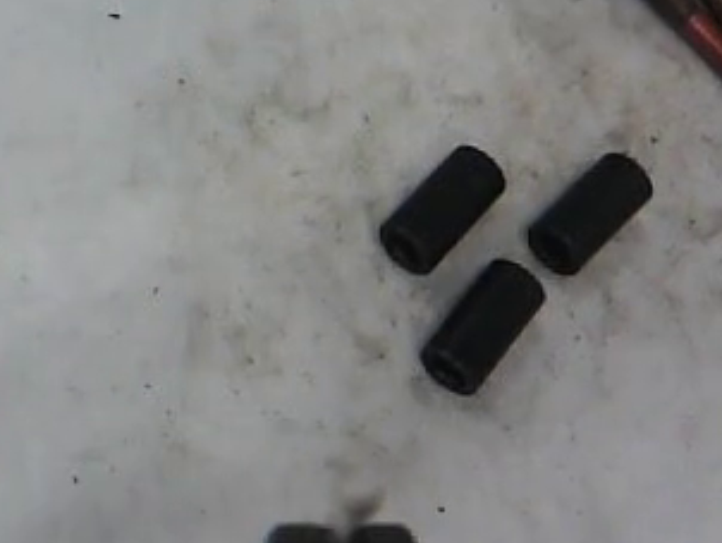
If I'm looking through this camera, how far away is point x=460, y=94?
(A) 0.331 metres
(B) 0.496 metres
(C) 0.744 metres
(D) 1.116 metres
A
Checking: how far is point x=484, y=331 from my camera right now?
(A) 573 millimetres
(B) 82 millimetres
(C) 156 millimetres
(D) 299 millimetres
D
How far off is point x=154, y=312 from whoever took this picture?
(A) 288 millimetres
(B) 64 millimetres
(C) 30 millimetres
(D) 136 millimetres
A
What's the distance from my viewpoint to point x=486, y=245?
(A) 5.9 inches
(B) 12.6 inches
B
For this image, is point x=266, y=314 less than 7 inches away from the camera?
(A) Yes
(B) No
B
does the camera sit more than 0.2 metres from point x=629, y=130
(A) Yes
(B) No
A
